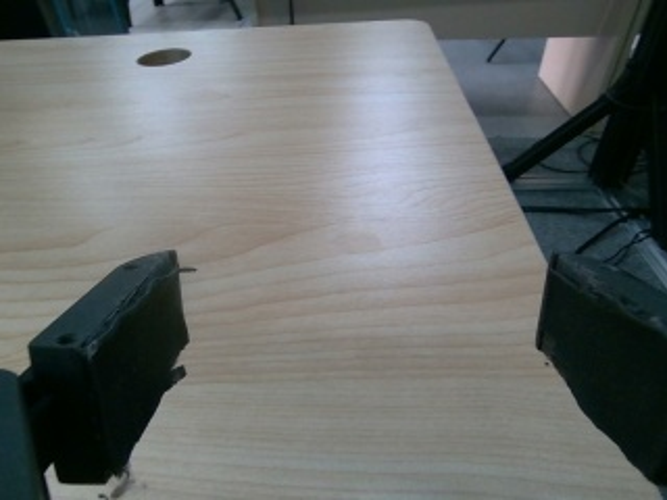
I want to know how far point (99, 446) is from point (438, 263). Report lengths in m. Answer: Around 0.148 m
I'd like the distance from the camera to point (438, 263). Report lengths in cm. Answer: Around 18.9 cm
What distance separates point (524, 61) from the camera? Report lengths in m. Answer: Around 2.181 m
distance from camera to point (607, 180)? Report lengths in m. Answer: Around 1.314 m
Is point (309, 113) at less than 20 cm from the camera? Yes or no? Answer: No
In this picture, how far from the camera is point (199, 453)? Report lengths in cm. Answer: Around 13.1 cm
